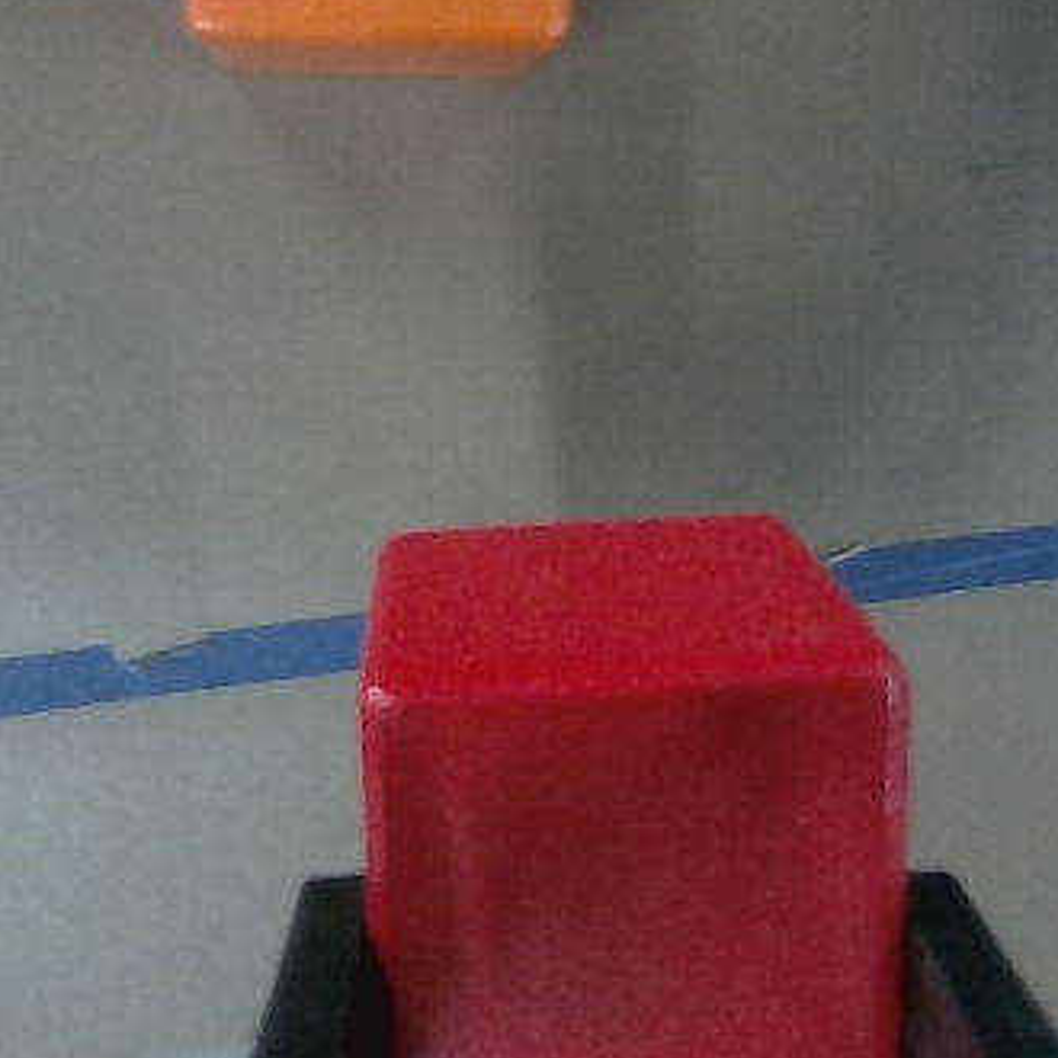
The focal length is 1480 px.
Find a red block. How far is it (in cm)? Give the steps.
Location: (633, 729)
Edges: (370, 849), (901, 827)
Apparent size = √((901 - 370)² + (849 - 827)²) = 531 px
Actual size ≈ 4.8 cm
Distance from the camera = focal length × actual size / apparent size = 1480 × 4.8 / 531 = 13.4 cm
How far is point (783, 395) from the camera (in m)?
0.257
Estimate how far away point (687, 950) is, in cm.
13.4
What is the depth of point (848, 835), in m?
0.133
